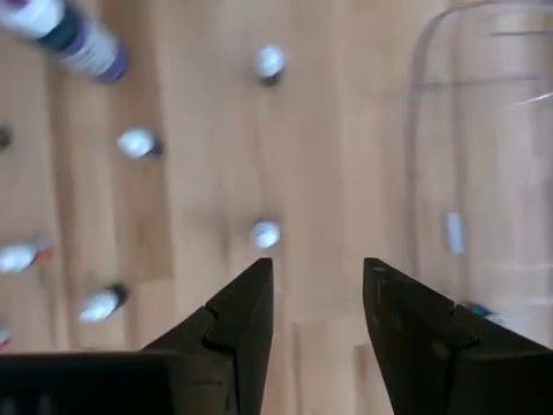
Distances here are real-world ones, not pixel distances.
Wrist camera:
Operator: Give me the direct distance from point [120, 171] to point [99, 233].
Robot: 2.0 inches
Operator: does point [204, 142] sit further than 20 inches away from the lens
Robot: No
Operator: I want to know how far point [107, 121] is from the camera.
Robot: 11.3 inches
